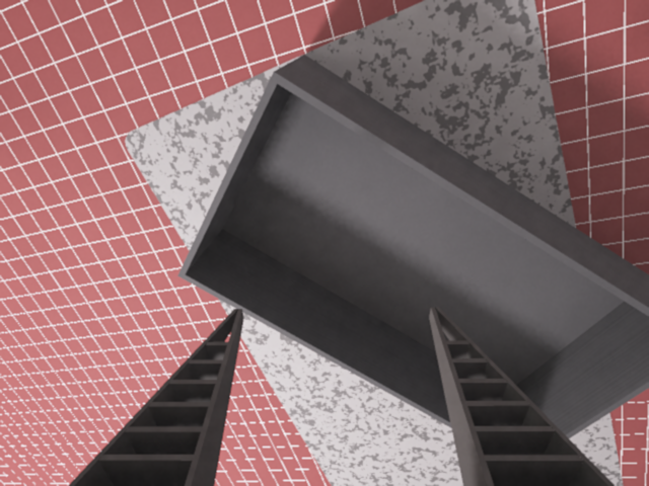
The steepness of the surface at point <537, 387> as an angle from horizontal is 90°.
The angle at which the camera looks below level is 59°.
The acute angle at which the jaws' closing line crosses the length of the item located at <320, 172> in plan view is 31°.
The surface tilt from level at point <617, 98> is 0°.
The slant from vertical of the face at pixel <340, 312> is 0°.
